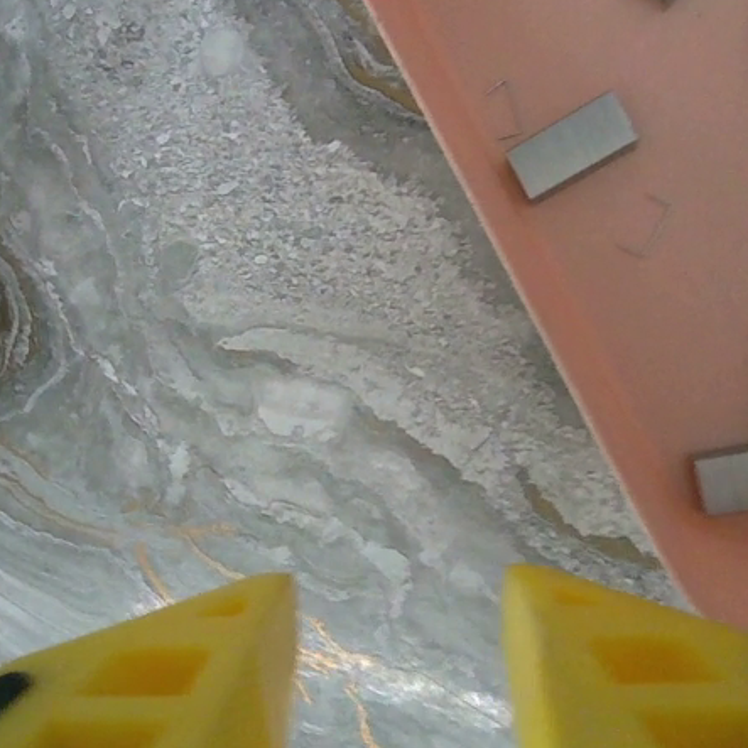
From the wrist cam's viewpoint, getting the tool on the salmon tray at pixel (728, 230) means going up.
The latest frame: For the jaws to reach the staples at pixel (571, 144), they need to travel 37 mm to the right, 52 mm up and 76 mm forward.
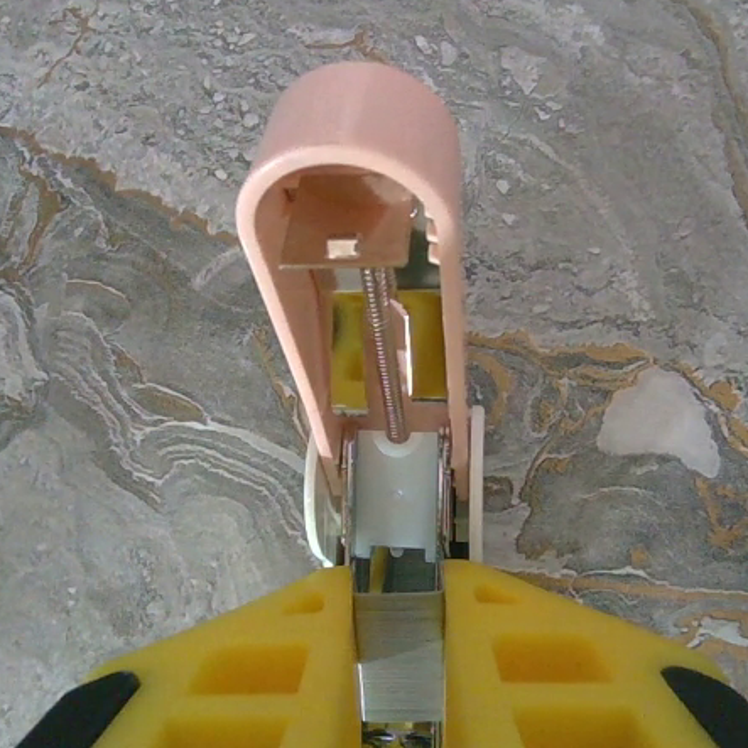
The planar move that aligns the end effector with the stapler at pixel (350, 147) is 5 mm to the left and 63 mm up.
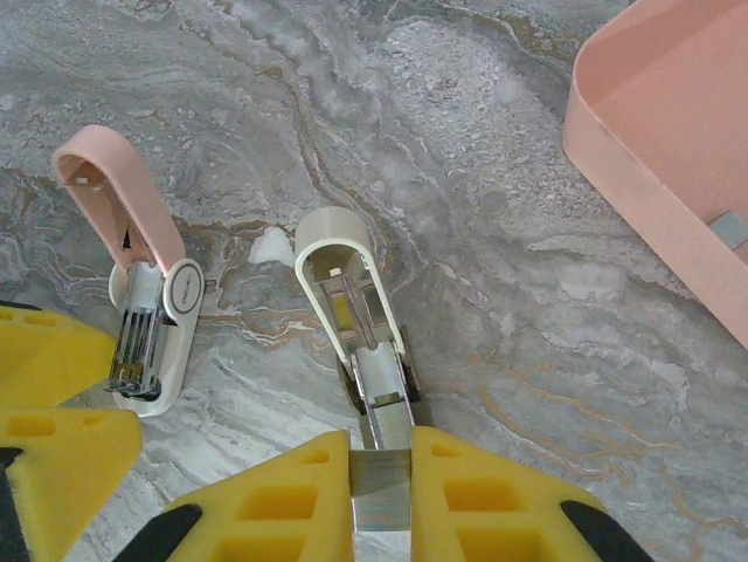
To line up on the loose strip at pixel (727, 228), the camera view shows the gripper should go up.
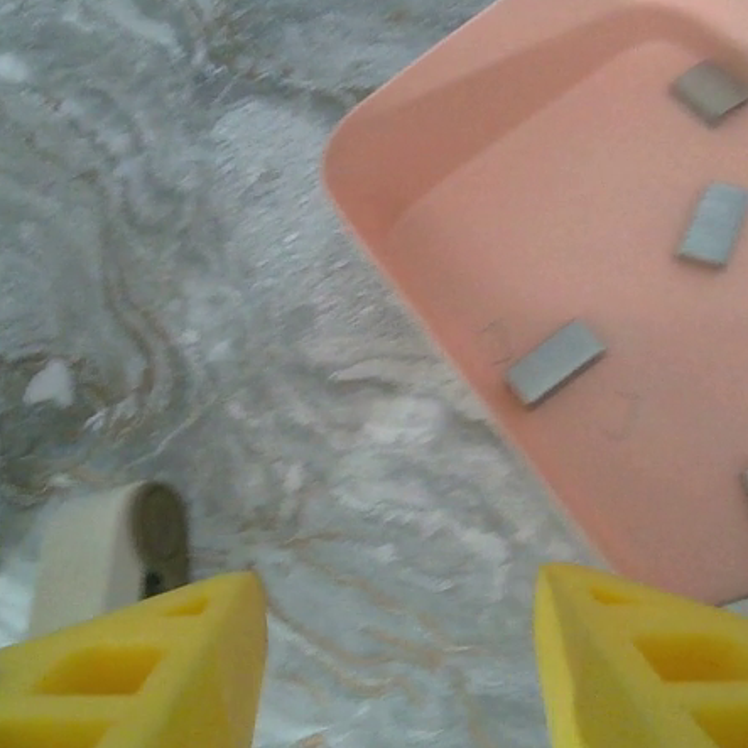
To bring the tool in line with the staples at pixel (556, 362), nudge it right.
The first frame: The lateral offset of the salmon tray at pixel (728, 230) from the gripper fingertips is 70 mm to the right.
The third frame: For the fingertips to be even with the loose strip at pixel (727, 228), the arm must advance 93 mm.
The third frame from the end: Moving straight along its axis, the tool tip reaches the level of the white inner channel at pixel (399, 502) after 12 mm.
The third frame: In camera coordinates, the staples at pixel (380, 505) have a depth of 96 mm.
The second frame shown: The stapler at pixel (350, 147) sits 58 mm from the camera.
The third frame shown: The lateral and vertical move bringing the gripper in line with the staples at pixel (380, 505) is 0 mm to the left and 11 mm down.
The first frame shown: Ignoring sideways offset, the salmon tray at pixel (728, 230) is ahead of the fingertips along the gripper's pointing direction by 65 mm.
